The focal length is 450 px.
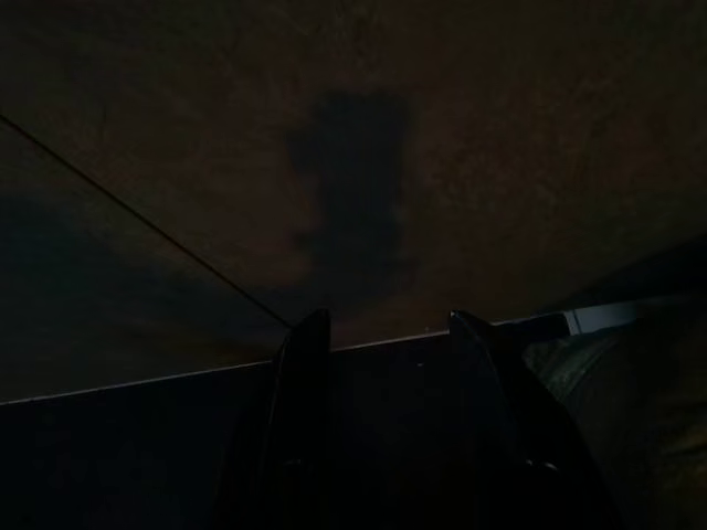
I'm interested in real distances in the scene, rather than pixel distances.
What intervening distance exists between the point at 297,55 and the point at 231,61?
28mm

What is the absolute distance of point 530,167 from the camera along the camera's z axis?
28.3 centimetres

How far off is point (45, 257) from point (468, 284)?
0.385 metres

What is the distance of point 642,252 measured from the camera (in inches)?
17.71

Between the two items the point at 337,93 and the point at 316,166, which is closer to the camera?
the point at 337,93

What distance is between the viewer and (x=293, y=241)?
339 millimetres

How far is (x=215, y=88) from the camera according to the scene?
0.648 ft

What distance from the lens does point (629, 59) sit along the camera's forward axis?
20.9cm

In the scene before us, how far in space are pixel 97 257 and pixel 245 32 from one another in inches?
9.13

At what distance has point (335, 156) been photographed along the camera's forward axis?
251 millimetres

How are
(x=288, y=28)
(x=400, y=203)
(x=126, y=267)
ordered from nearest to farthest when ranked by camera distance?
(x=288, y=28) < (x=400, y=203) < (x=126, y=267)

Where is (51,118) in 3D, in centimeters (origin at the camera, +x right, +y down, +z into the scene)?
(-13.9, -6.3, 20.3)

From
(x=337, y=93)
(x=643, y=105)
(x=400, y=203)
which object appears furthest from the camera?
(x=400, y=203)

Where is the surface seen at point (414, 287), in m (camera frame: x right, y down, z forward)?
(0.065, 0.033, 0.469)

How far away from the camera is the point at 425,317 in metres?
0.587

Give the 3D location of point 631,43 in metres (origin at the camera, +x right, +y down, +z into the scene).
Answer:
(0.126, -0.096, 0.200)

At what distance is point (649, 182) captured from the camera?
320mm

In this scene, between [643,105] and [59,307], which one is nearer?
[643,105]

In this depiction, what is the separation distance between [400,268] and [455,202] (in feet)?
0.381

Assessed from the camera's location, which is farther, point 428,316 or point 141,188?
point 428,316

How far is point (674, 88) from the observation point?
9.13 inches

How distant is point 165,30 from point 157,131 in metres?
0.060

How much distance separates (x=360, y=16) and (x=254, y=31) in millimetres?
42
